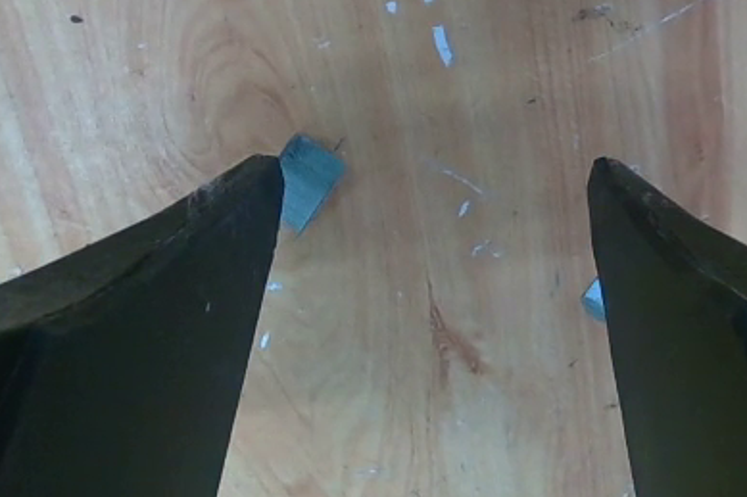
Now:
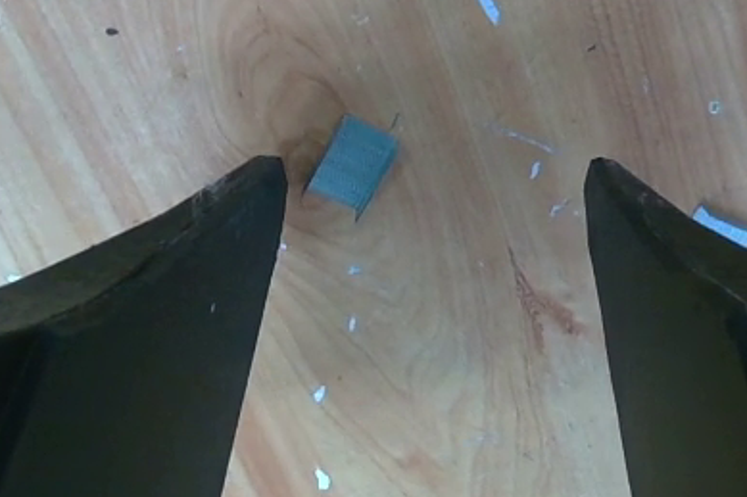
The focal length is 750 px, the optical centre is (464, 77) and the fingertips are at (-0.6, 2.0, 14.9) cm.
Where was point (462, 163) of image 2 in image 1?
[397, 194]
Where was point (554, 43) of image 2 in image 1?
[498, 91]
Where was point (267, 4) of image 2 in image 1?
[235, 16]
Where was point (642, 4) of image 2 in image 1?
[582, 67]
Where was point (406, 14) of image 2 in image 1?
[365, 44]
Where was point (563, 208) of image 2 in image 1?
[484, 248]
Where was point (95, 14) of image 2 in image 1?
[62, 0]
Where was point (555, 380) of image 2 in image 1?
[454, 419]
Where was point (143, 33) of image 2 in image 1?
[107, 26]
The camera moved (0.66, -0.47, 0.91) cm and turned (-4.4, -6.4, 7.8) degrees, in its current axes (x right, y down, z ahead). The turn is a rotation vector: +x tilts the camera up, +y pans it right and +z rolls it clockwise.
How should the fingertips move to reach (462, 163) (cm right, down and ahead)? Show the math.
Match in image 1: (397, 194)
Lens distortion: small
Corrected for the turn = (397, 194) rotated by (4.4, 6.4, -7.8) degrees = (493, 138)
Shift in x = 493 - 462 = 31 px
Pixels from centre = 493 - 464 = 29 px
Depth = (focal length × move right - pixels from centre × move ahead) / shift = (750 × 0.66 - 29 × 0.91) / 31 = (495 - 26.39) / 31 = 468.61 / 31 = 15.1 cm
Right of the camera = (x - centre x) × depth / focal length = (462 - 464) × 15.1 / 750 = 0.0 cm
Down from the camera = (y - centre y) × depth / focal length = (163 - 77) × 15.1 / 750 = 1.7 cm
Offset = (right, down, depth) - fingertips = (0.0, 1.7, 15.1) - (-0.6, 2.0, 14.9) = (0.6, -0.3, 0.2) cm
Between the fingers? yes
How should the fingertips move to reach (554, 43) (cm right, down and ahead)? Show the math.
Match in image 1: (498, 91)
Lens distortion: small
Corrected for the turn = (498, 91) rotated by (4.4, 6.4, -7.8) degrees = (580, 23)
Shift in x = 580 - 554 = 26 px
Pixels from centre = 580 - 464 = 116 px
Depth = (focal length × move right - pixels from centre × move ahead) / shift = (750 × 0.66 - 116 × 0.91) / 26 = (495 - 105.56) / 26 = 389.44 / 26 = 15.0 cm
Right of the camera = (x - centre x) × depth / focal length = (554 - 464) × 15.0 / 750 = 1.8 cm
Down from the camera = (y - centre y) × depth / focal length = (43 - 77) × 15.0 / 750 = -0.7 cm
Offset = (right, down, depth) - fingertips = (1.8, -0.7, 15.0) - (-0.6, 2.0, 14.9) = (2.4, -2.7, 0.1) cm
Between the fingers? no
